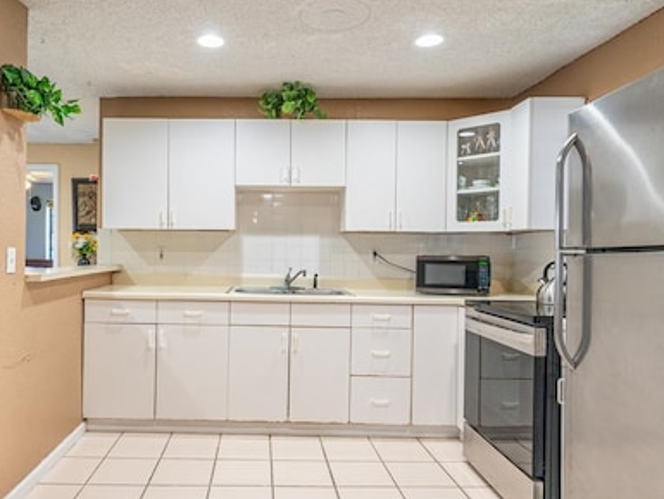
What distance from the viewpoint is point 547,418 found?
2348 millimetres

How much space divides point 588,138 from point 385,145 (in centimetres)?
197

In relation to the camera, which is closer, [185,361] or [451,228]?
[185,361]

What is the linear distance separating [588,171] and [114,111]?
319cm

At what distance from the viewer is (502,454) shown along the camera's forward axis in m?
2.62

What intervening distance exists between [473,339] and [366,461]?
0.96 m

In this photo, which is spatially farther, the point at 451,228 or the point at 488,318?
the point at 451,228

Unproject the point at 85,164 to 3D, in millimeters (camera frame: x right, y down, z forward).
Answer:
(-2855, -976, 5584)

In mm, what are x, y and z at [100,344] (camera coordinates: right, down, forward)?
(-1530, 627, 3153)

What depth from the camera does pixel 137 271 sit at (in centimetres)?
383

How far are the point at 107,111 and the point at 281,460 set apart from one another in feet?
9.16

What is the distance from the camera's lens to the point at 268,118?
3.68 meters

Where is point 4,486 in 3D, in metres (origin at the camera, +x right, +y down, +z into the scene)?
(-1.49, 1.08, 2.09)

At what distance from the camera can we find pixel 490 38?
2962 mm

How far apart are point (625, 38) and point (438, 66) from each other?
3.12 ft

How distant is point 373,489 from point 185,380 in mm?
1376

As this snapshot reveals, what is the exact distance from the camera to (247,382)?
328cm

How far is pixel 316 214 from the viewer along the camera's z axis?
13.1 feet

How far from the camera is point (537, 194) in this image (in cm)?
333

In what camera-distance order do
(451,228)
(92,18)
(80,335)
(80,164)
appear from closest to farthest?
1. (92,18)
2. (80,335)
3. (451,228)
4. (80,164)

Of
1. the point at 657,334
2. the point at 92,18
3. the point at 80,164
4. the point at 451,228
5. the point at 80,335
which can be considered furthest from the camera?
the point at 80,164

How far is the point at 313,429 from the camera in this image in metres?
3.37

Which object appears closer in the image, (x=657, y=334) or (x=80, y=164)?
(x=657, y=334)
